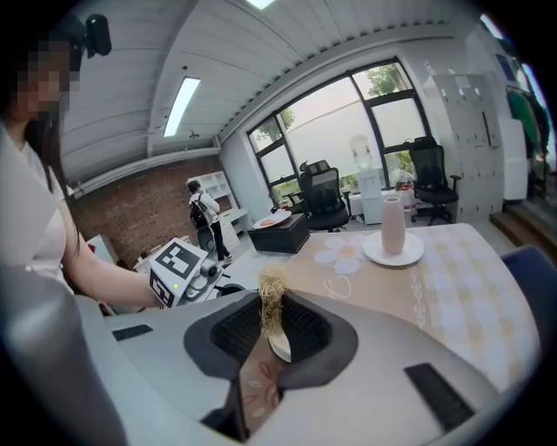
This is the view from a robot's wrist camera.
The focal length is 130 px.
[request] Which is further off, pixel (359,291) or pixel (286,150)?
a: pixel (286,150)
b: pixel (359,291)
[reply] a: pixel (286,150)
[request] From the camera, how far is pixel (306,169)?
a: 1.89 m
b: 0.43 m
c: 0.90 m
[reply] a: 1.89 m
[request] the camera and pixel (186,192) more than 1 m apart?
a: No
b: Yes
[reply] b: Yes
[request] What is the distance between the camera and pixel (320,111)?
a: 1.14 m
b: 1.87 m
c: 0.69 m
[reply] b: 1.87 m
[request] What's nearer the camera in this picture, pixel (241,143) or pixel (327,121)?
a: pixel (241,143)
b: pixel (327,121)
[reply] b: pixel (327,121)
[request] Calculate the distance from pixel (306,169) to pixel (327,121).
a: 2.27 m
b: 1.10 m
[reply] b: 1.10 m
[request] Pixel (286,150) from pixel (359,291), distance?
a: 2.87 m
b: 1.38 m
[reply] a: 2.87 m
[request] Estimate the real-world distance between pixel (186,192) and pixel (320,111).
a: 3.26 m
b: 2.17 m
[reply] a: 3.26 m
